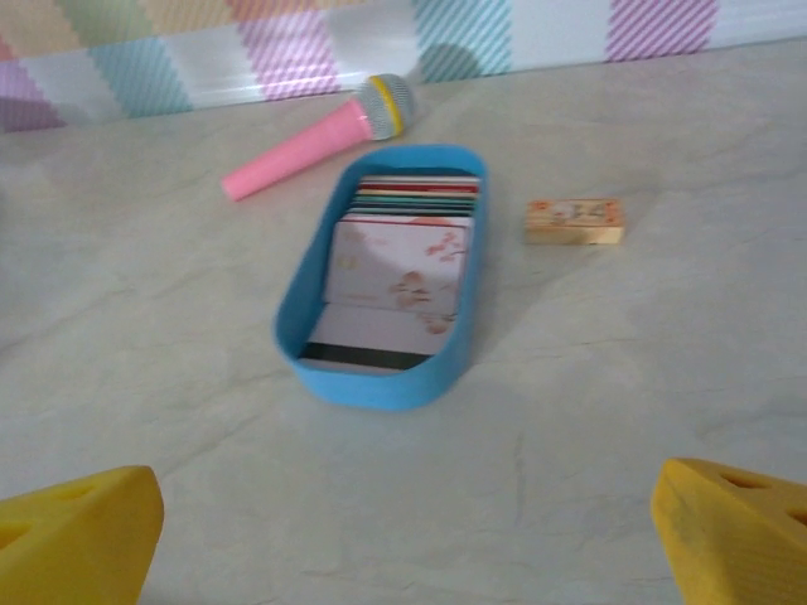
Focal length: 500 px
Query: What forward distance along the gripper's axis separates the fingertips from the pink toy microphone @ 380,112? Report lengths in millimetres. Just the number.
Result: 372
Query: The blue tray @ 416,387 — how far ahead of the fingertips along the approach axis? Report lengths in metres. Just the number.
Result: 0.135
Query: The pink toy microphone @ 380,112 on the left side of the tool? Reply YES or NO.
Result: YES
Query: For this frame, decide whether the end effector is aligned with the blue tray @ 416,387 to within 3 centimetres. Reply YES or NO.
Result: NO
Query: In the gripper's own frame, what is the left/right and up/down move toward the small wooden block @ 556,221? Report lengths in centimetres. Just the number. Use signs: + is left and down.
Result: -10.2, 2.2
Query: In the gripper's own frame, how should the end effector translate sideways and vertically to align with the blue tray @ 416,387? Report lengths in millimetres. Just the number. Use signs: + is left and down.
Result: -7, 73
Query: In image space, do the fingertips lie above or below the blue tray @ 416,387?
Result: below
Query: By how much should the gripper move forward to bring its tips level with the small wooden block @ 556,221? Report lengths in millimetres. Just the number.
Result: 248
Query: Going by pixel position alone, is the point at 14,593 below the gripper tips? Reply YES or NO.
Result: YES
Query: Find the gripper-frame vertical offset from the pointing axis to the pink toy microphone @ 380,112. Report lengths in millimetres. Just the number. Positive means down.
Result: -34
